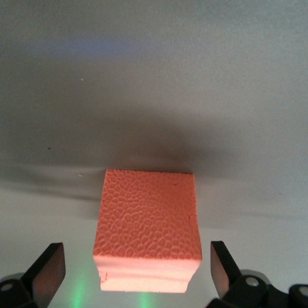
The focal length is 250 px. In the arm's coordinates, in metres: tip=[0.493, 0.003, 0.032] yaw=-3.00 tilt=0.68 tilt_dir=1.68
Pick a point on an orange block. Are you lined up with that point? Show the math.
Orange block: pixel (145, 228)
Spot straight below the gripper: (137, 245)
Gap right in the picture: about 0.006 m
Gap up in the picture: about 0.029 m
Picture right, in the arm's axes = (cos(yaw), sin(yaw)) = (cos(-3.00), sin(-3.00)) = (-0.990, -0.141)
Picture up, in the arm's axes = (-sin(yaw), cos(yaw)) = (0.141, -0.990)
Move = gap right * picture right + gap up * picture up = 0.006 * (-0.990, -0.141) + 0.029 * (0.141, -0.990) = (-0.002, -0.030) m
New position = tip + move = (0.493, 0.003) + (-0.002, -0.030) = (0.491, -0.027) m
Distance to move = sqrt((-0.002)^2 + (-0.030)^2) = 0.030 m
Lined up (within 0.02 m)? 0.030 >= 0.02, so no
